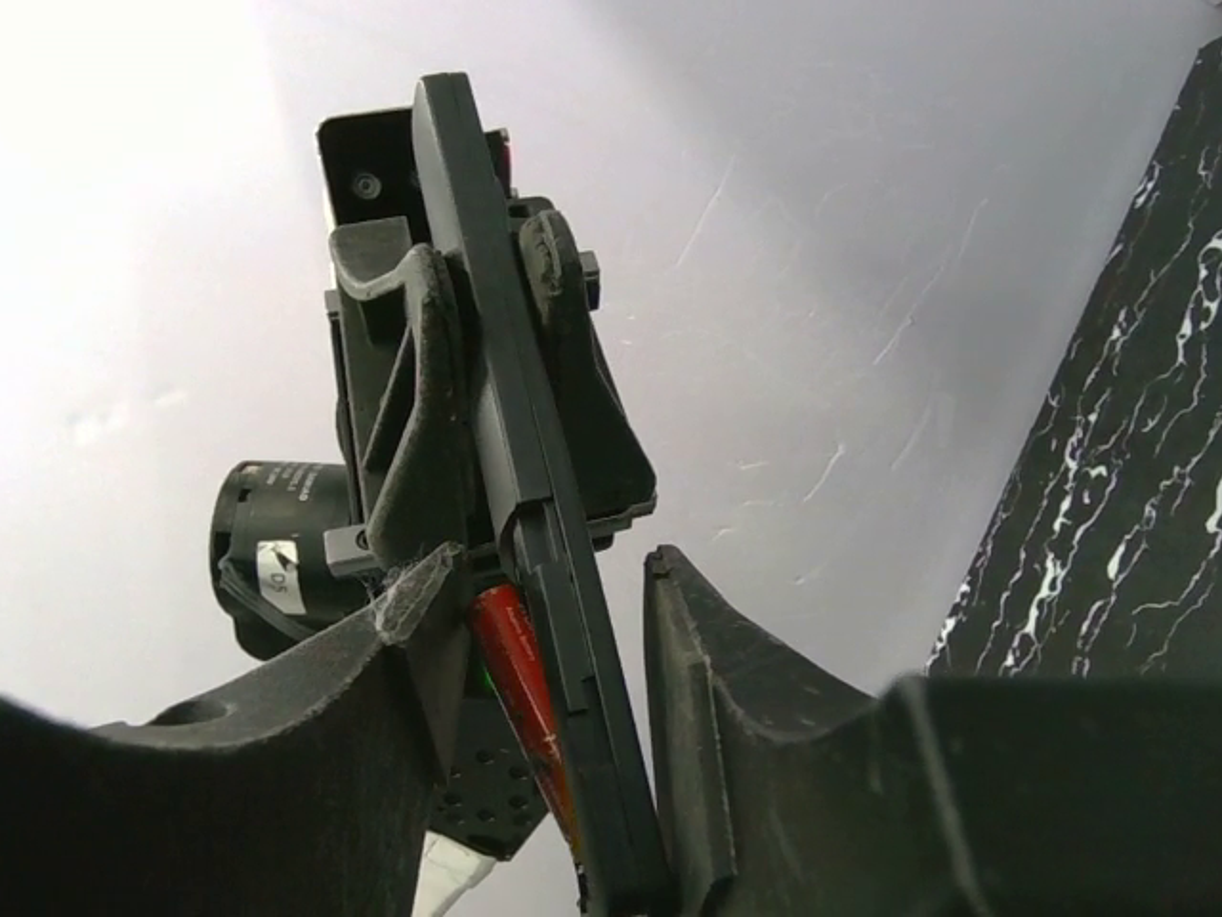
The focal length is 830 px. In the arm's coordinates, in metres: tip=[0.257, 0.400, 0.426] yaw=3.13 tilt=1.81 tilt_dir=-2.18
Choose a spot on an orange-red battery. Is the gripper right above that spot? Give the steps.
Orange-red battery: at (503, 625)
Spot straight below the gripper: right of the picture
Gap right in the picture: about -0.005 m
Gap up in the picture: about -0.021 m
Picture right, in the arm's axes = (cos(yaw), sin(yaw)) = (cos(3.13), sin(3.13)) = (-1.000, 0.012)
Picture up, in the arm's axes = (-sin(yaw), cos(yaw)) = (-0.012, -1.000)
Move = gap right * picture right + gap up * picture up = -0.005 * (-1.000, 0.012) + (-0.021) * (-0.012, -1.000) = (0.005, 0.021) m
Goal = tip + move = (0.257, 0.400) + (0.005, 0.021) = (0.262, 0.421) m
Distance to move = sqrt(0.005^2 + 0.021^2) = 0.022 m
Lined up (within 0.02 m)? 0.022 >= 0.02, so no
